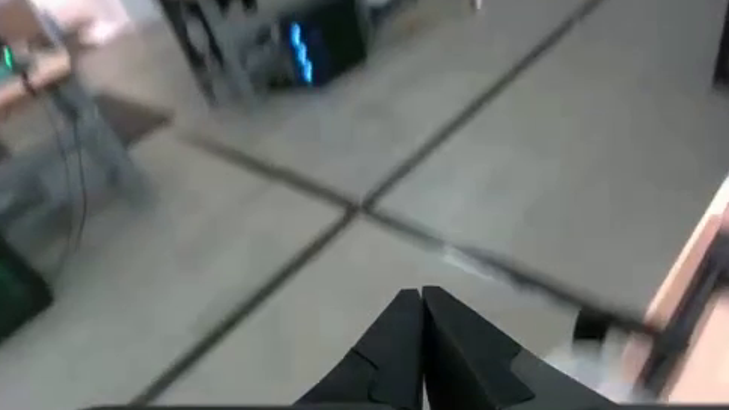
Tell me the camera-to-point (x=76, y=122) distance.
2.31 m
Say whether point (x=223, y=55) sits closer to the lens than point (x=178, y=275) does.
No
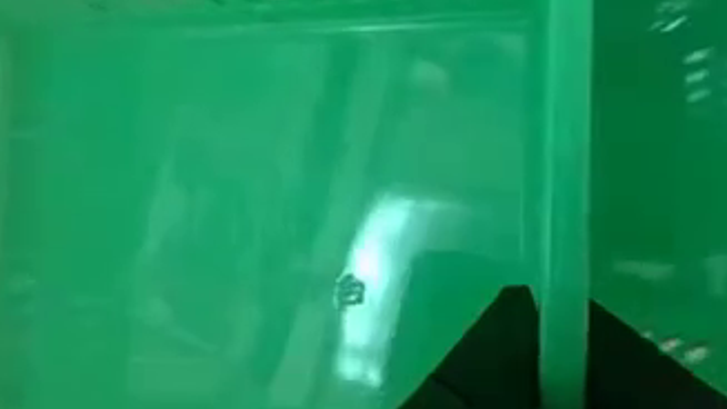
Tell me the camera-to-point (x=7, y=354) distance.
0.25 m
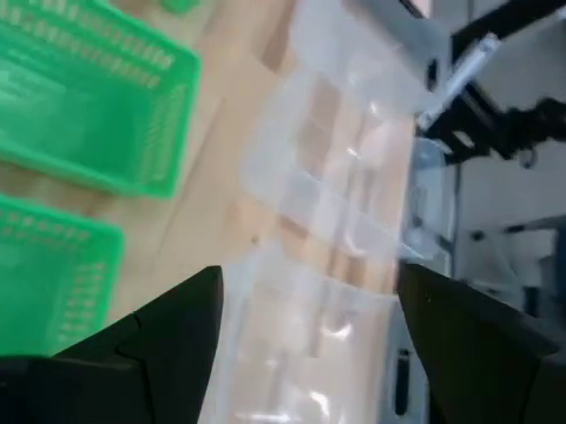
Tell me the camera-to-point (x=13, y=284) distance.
0.22 m
